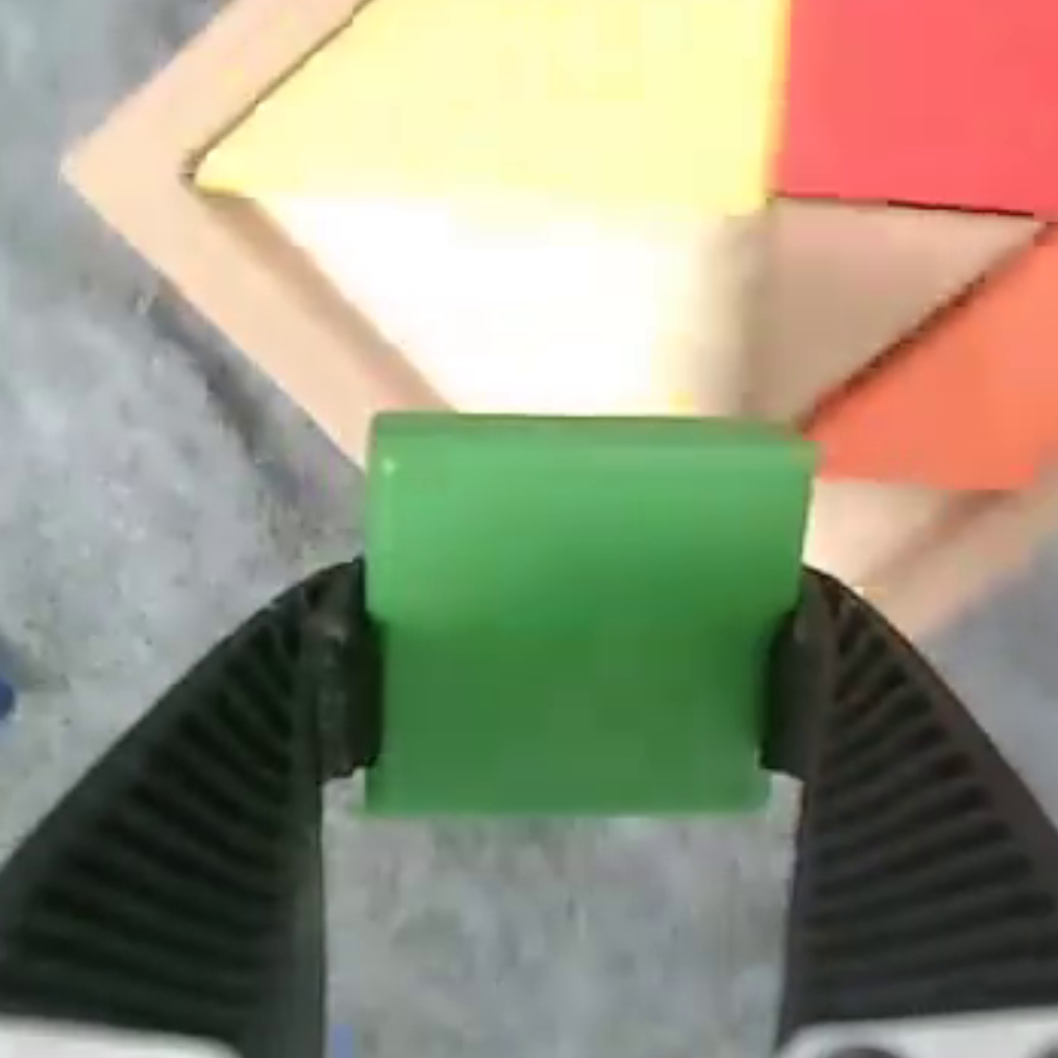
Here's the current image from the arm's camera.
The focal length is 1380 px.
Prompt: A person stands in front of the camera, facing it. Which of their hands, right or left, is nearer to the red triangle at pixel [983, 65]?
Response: Left.

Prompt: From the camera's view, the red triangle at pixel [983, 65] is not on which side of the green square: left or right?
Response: Left.

